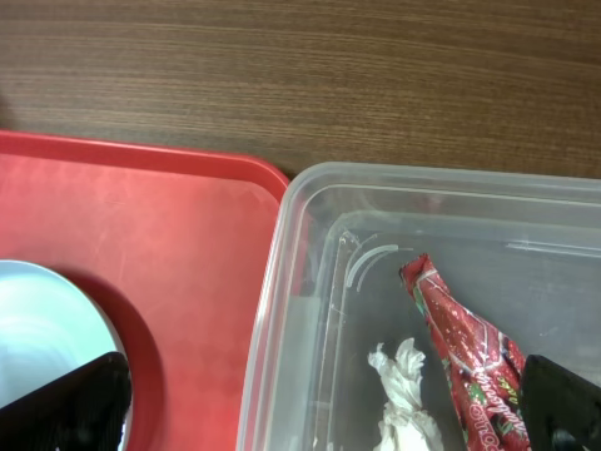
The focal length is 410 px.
closer object to fingertips the red wrapper vs the red tray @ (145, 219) = red wrapper
